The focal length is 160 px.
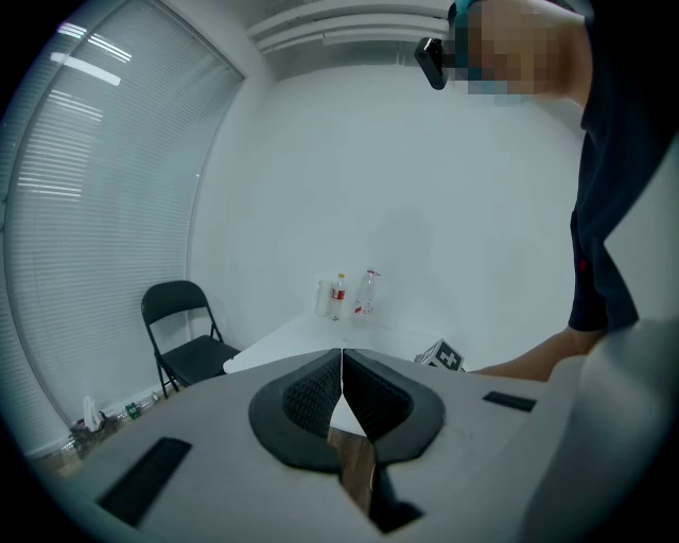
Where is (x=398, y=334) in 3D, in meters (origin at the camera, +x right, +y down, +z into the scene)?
(0.293, 0.331, 0.765)

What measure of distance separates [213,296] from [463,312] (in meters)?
1.598

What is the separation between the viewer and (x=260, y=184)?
95.9 cm

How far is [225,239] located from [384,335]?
1.247m

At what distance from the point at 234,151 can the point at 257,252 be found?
880 millimetres

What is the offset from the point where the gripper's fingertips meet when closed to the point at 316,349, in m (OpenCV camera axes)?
(-0.098, 0.237, 0.438)

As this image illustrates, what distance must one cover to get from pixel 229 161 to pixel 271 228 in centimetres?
71.1

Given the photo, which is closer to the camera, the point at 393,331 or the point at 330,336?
the point at 330,336

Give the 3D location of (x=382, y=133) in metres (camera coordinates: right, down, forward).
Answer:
(0.241, -0.807, 0.754)

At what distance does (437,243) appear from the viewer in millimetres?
725

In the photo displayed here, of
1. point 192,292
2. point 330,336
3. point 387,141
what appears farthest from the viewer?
point 192,292

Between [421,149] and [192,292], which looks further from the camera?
[192,292]

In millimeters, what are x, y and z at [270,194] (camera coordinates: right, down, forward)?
(-467, -497, 940)

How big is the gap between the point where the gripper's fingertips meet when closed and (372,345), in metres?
0.617

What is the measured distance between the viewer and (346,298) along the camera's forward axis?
0.841 metres

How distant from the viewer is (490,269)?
65.8cm

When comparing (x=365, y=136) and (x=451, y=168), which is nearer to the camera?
(x=451, y=168)

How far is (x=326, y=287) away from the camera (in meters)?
0.828

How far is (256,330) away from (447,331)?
120.1 centimetres

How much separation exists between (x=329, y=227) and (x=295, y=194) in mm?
313

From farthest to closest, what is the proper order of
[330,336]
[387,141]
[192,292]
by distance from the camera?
[192,292]
[387,141]
[330,336]

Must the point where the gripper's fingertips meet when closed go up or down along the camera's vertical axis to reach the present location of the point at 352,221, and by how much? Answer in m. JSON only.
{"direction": "up", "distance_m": 0.314}

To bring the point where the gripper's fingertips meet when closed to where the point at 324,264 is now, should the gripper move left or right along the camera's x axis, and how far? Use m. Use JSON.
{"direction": "left", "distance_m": 0.102}

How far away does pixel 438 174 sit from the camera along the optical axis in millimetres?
698

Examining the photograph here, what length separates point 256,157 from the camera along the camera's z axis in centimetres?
97.0

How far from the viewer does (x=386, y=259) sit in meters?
0.788

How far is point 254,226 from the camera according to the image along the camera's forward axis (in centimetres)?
97.2
